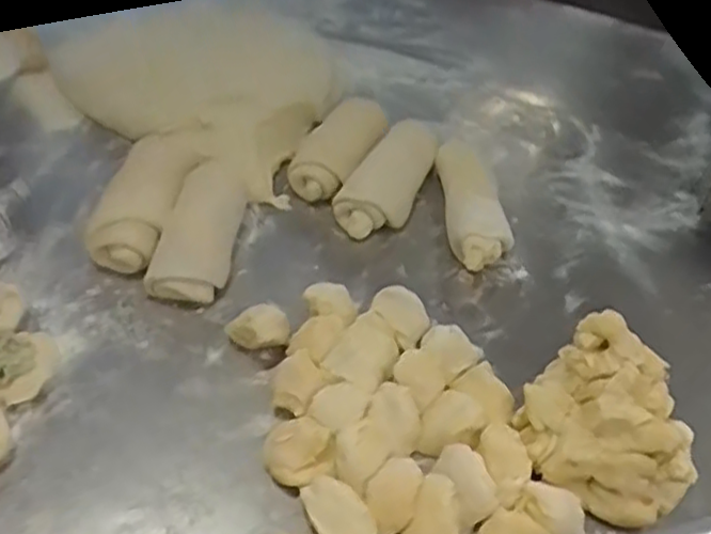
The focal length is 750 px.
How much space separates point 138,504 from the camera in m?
0.466

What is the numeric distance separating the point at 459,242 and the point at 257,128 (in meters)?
0.222

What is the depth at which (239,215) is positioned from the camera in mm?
649

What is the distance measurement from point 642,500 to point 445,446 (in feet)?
0.421

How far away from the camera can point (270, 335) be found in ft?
1.780

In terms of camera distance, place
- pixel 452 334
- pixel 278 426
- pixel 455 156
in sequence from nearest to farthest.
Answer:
pixel 278 426 → pixel 452 334 → pixel 455 156

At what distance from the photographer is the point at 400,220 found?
65.7cm

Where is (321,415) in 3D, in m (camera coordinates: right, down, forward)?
(-0.022, 0.098, 0.494)

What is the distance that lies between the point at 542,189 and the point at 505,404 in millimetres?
273

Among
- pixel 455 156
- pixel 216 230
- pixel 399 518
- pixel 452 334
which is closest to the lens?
pixel 399 518

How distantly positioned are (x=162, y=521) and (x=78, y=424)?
0.319ft

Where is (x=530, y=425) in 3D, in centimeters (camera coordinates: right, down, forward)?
(11.7, 10.7, 50.3)

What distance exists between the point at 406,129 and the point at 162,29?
0.816 feet

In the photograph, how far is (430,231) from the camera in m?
0.664

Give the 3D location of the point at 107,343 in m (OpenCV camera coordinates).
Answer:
(-0.185, 0.057, 0.558)

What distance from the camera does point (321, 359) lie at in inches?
20.54

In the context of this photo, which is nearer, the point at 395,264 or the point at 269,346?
the point at 269,346

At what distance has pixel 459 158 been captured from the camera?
2.275 feet

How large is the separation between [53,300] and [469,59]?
585 mm

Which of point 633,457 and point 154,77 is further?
point 154,77

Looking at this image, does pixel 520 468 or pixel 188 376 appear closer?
pixel 520 468

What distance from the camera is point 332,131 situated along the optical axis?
2.339ft

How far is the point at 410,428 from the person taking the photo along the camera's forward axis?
1.637 ft
